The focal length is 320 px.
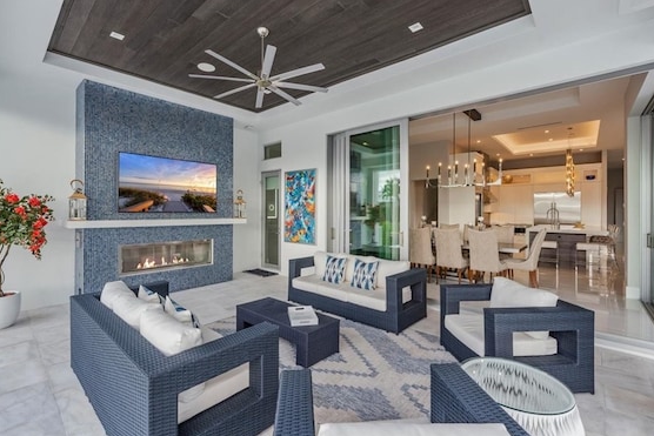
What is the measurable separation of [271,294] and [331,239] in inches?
58.3

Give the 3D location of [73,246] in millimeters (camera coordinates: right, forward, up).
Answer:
(-3778, 4643, -415)

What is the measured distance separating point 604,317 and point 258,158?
643cm

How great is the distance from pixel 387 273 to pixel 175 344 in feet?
8.95

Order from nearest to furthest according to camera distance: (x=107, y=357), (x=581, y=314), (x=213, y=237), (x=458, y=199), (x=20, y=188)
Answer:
1. (x=107, y=357)
2. (x=581, y=314)
3. (x=20, y=188)
4. (x=213, y=237)
5. (x=458, y=199)

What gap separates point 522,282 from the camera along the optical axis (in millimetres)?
5867

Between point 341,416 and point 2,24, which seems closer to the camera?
point 341,416

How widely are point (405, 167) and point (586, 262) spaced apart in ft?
19.3

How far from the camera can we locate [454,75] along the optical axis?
4.17 metres

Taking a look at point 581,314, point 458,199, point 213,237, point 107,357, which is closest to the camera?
point 107,357

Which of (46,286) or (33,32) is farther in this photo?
(46,286)

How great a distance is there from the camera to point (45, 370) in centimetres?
265

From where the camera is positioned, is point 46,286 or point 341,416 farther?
point 46,286

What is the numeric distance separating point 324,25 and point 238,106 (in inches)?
113

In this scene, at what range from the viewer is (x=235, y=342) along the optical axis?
1803mm

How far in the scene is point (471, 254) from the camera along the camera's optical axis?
5022 millimetres

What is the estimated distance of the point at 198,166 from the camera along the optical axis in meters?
5.65

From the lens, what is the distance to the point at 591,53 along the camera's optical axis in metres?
3.29

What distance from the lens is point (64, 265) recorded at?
4544 mm

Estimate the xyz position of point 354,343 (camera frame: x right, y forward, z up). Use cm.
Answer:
(27, 323, -125)

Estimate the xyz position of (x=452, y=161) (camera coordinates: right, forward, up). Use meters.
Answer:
(3.10, 8.01, 1.41)

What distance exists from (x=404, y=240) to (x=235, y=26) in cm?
353

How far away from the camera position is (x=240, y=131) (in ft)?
22.5
